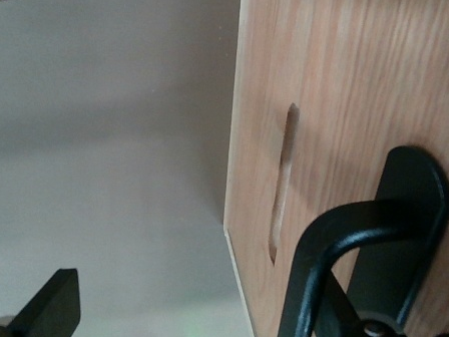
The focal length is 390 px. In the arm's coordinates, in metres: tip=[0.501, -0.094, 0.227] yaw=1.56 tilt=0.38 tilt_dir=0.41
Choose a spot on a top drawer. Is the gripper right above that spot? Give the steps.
Top drawer: at (397, 63)
Spot straight below the gripper: (164, 69)
Gap right in the image ≈ 0.074 m
Gap up in the image ≈ 0.080 m
Image right, in the arm's axes = (cos(yaw), sin(yaw)) = (cos(1.56), sin(1.56)) = (0.011, 1.000)
Image up, in the arm's axes = (-sin(yaw), cos(yaw)) = (-1.000, 0.011)
Move = gap right × image right + gap up × image up = 0.074 × (0.011, 1.000) + 0.080 × (-1.000, 0.011) = (-0.079, 0.075) m
Target = tip + move = (0.501, -0.094) + (-0.079, 0.075) = (0.422, -0.019) m
Length of the move = √((-0.079)² + 0.075²) = 0.109 m
Lined up (within 0.02 m)? 0.109 ≥ 0.02, so no
